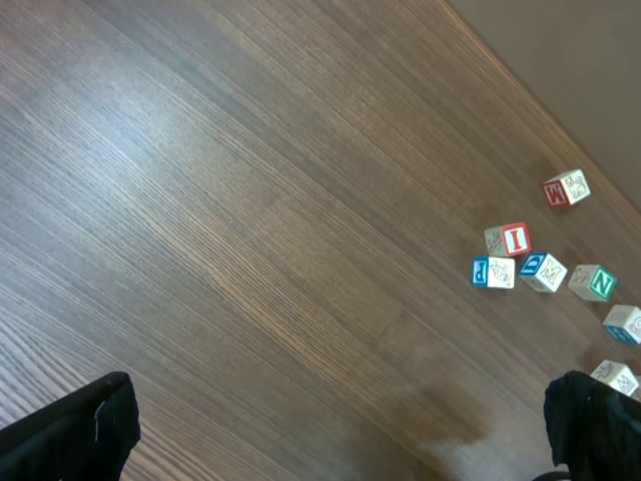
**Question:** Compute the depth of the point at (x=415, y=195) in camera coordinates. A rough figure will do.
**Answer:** 439 millimetres

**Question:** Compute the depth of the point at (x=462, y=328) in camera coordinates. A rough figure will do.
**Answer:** 439 millimetres

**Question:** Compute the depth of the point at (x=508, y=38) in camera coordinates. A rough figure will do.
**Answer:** 446 millimetres

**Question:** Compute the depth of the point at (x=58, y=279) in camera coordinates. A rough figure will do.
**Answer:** 369 millimetres

